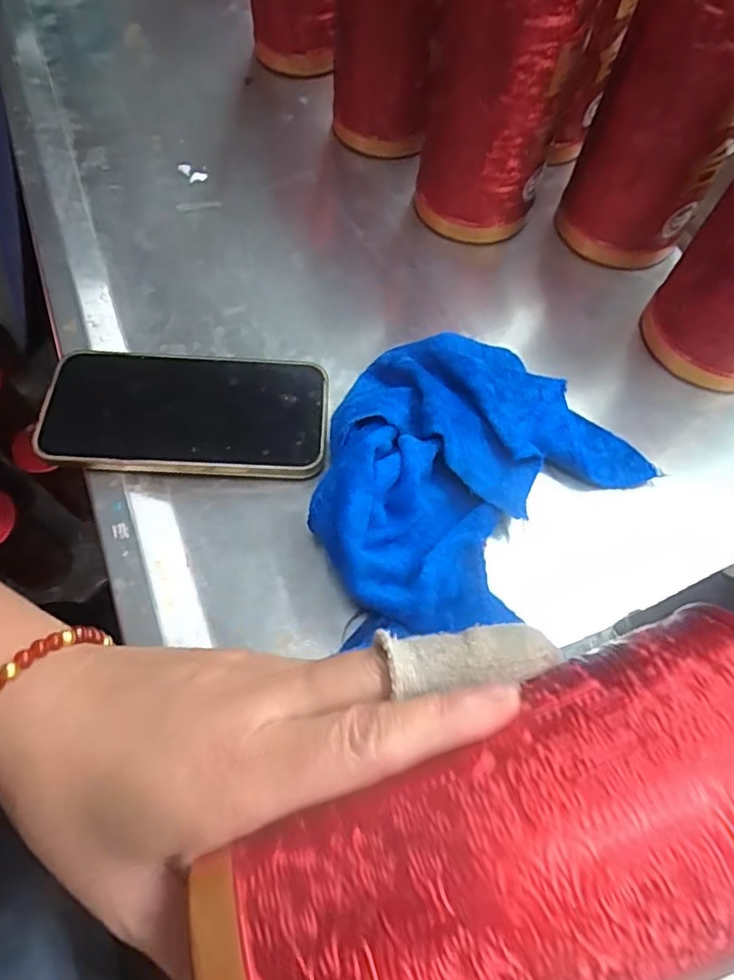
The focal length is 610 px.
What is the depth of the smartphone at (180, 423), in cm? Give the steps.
Edges: (41, 408), (328, 423)
Actual size across the view ≈ 16.6 cm
Size in pixels = √((328 - 41)² + (423 - 408)²) = 287 px
Distance from the camera = focal length · actual size / size in pixels = 610 · 16.6 / 287 = 35.3 cm
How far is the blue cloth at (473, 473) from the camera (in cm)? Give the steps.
Edges: (571, 410), (342, 648)
Actual size across the view ≈ 17.5 cm
Size in pixels = √((571 - 342)² + (648 - 410)²) = 330 px
Distance from the camera = focal length · actual size / size in pixels = 610 · 17.5 / 330 = 32.3 cm
